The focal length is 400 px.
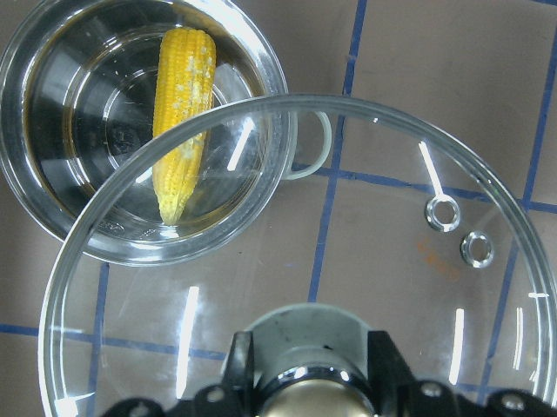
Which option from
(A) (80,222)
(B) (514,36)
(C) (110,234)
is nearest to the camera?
(A) (80,222)

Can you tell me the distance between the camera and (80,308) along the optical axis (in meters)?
0.438

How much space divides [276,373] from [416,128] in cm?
12.5

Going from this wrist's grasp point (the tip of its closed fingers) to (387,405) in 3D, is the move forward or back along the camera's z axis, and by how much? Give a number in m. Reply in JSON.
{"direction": "back", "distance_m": 0.031}

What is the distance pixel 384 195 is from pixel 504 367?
266 mm

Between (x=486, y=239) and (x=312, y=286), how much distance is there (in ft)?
0.710

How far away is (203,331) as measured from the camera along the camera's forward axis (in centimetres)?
42.1

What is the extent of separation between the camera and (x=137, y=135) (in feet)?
1.372

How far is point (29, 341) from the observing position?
0.473 metres

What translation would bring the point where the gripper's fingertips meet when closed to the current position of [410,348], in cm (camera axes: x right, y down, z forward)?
(14.7, 11.4, 33.3)

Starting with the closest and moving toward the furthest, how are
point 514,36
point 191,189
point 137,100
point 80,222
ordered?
1. point 80,222
2. point 191,189
3. point 137,100
4. point 514,36

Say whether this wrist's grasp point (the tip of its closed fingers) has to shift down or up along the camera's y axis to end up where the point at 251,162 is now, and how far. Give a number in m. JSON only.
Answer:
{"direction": "up", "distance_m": 0.097}

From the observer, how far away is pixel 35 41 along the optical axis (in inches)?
12.60

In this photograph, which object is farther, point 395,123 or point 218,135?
point 218,135

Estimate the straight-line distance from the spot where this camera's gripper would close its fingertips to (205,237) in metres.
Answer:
0.219

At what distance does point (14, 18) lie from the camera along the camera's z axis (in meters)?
0.436

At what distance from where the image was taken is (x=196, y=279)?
40.9 centimetres

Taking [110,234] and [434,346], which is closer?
[110,234]

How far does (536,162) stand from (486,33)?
0.162 m

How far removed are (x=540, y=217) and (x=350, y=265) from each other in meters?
0.238

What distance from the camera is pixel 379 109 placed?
18.7 centimetres

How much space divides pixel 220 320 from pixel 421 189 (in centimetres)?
27.2

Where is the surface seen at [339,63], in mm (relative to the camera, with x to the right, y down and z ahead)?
(67, -164, 458)

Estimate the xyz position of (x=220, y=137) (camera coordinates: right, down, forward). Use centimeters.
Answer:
(-5.3, -6.3, 36.0)

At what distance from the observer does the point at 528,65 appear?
1.536ft

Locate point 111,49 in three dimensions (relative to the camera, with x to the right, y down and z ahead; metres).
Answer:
(-0.161, -0.152, 0.387)

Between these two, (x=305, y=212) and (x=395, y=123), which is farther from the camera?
(x=305, y=212)
